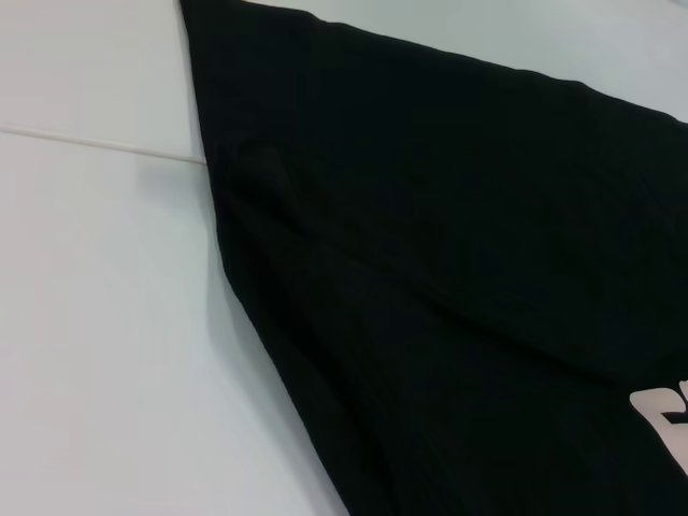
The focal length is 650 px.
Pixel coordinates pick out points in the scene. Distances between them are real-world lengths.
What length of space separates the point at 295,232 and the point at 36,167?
4.15 inches

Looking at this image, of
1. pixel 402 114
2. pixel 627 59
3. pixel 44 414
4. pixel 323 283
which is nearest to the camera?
pixel 44 414

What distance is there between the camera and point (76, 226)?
247 millimetres

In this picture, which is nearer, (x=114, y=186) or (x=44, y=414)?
(x=44, y=414)

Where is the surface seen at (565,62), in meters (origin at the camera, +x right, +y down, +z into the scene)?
(0.200, -0.173, 0.577)

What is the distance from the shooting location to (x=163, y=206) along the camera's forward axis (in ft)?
0.892

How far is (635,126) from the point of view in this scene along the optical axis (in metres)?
0.504

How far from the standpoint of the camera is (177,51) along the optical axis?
0.355 m

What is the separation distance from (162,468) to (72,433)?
28 mm

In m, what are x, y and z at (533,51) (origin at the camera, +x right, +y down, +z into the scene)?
(0.169, -0.181, 0.568)

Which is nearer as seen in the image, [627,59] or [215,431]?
[215,431]

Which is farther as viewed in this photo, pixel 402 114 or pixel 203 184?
pixel 402 114

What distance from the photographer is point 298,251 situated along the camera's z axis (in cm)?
27.2

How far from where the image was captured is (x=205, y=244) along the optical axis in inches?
10.51

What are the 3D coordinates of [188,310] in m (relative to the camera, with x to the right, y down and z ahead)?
(-0.054, 0.018, 0.241)

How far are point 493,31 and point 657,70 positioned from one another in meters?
0.218

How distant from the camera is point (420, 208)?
1.116ft

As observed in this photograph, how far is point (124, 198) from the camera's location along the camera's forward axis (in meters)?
0.267

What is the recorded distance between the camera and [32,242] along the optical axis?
0.773 feet

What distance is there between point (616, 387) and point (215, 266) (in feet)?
0.617

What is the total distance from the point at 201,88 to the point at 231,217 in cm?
9.4

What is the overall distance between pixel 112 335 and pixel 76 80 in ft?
0.473

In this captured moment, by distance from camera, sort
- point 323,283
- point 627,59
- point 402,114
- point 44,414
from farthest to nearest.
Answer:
point 627,59, point 402,114, point 323,283, point 44,414
